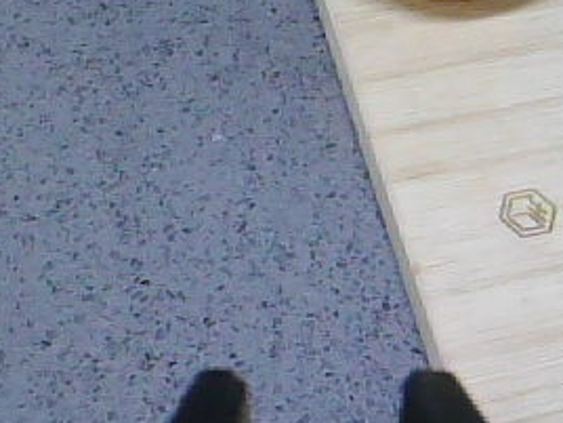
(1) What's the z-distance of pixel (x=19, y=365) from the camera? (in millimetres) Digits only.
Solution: 309
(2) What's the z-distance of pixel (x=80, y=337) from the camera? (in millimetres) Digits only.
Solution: 314
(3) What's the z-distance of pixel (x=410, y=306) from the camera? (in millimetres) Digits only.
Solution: 312
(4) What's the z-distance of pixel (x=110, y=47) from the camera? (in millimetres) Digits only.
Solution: 370
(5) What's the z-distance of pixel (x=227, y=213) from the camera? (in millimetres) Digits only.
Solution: 335
